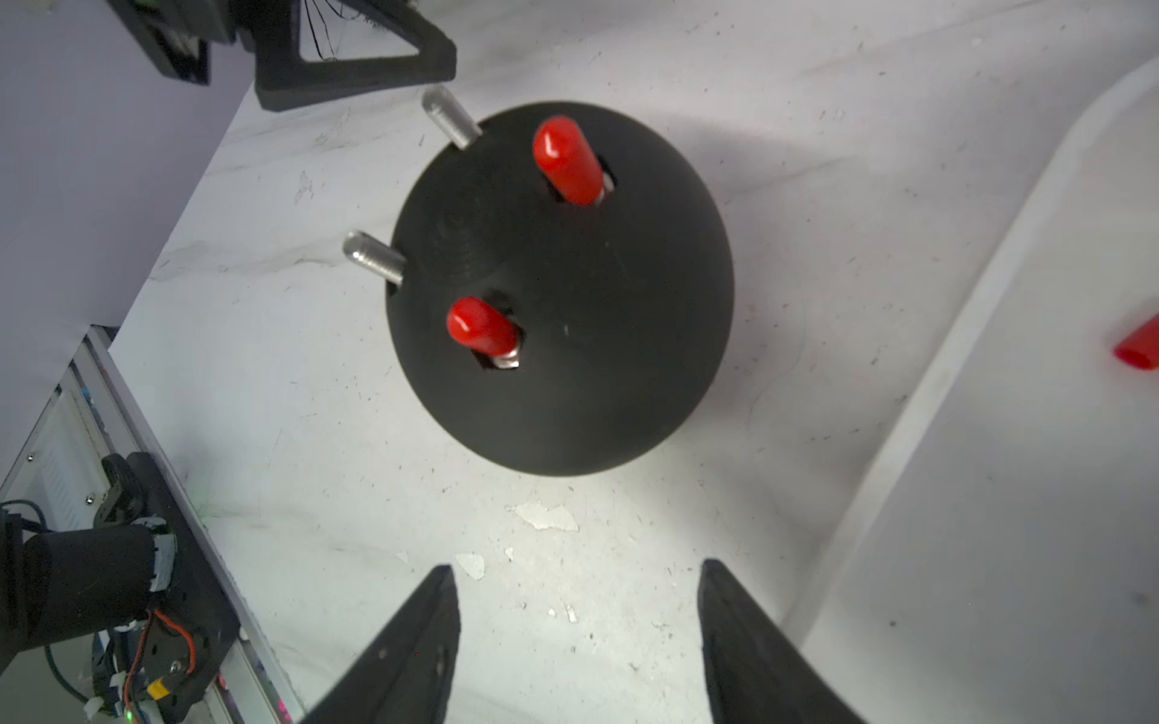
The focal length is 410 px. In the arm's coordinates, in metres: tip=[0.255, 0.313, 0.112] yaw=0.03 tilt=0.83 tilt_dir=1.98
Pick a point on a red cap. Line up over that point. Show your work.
Red cap: at (565, 159)
Going straight down, the gripper lands at: (655, 539)
Offset right in the picture ≈ 0.012 m (as if seen from straight overhead; perspective puts the point's pixel left of the landing spot)
Offset up in the picture ≈ 0.081 m
Picture right, in the arm's axes = (cos(yaw), sin(yaw)) = (cos(0.03), sin(0.03)) = (1.000, 0.030)
Picture up, in the arm's axes = (-sin(yaw), cos(yaw)) = (-0.030, 1.000)
Move = offset right × picture right + offset up × picture up = 0.012 × (1.000, 0.030) + 0.081 × (-0.030, 1.000) = (0.010, 0.081) m
New position = tip + move = (0.255, 0.313) + (0.010, 0.081) = (0.265, 0.394) m
Length of the move = √(0.010² + 0.081²) = 0.082 m
Already lined up (within 0.02 m)? 0.082 ≥ 0.02, so no
